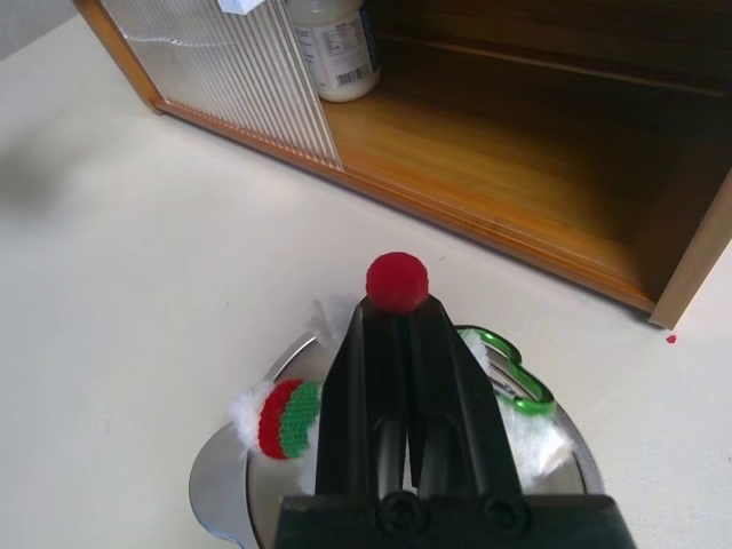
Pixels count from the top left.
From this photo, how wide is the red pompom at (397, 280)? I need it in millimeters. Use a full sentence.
The estimated width of the red pompom at (397, 280) is 13 millimeters.

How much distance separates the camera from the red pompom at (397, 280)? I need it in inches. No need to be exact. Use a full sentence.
The estimated depth of the red pompom at (397, 280) from the camera is 4 inches.

